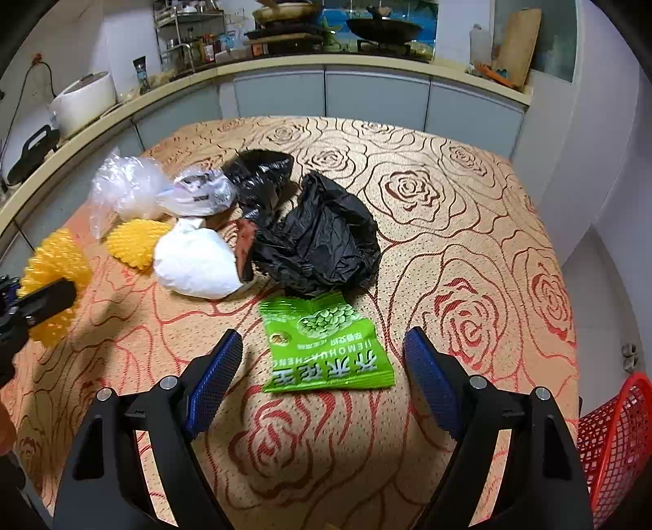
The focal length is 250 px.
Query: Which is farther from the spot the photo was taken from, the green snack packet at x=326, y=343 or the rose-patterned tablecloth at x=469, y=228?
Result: The rose-patterned tablecloth
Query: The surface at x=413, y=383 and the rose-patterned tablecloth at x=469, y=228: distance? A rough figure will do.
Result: 14 centimetres
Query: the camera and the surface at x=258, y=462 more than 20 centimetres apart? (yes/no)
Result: No
